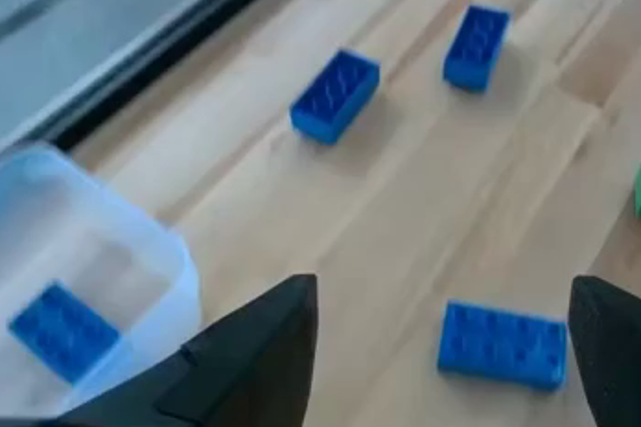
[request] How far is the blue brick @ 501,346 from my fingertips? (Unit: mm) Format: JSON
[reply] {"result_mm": 209}
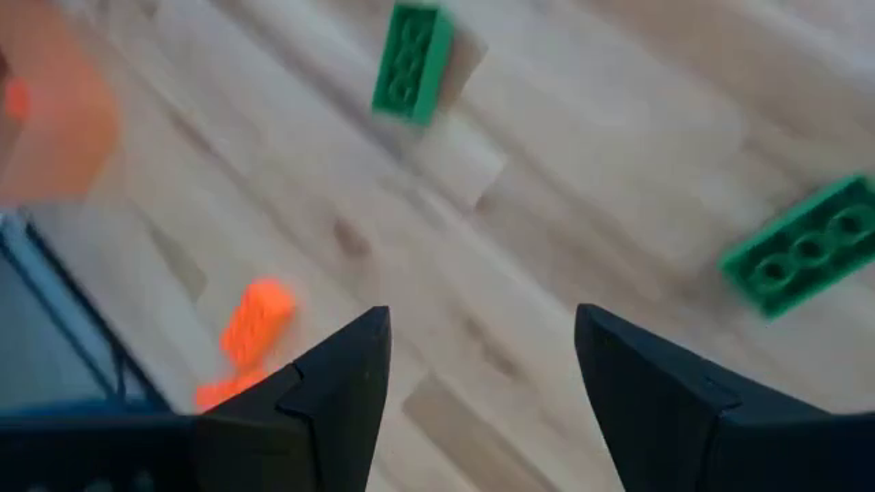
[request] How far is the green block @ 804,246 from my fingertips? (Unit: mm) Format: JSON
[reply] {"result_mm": 168}
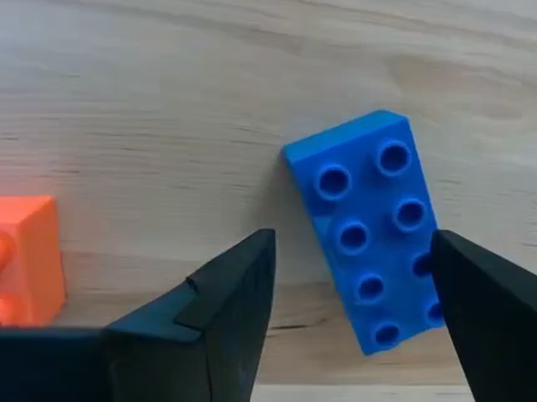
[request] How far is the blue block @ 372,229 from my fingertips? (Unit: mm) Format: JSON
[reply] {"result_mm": 7}
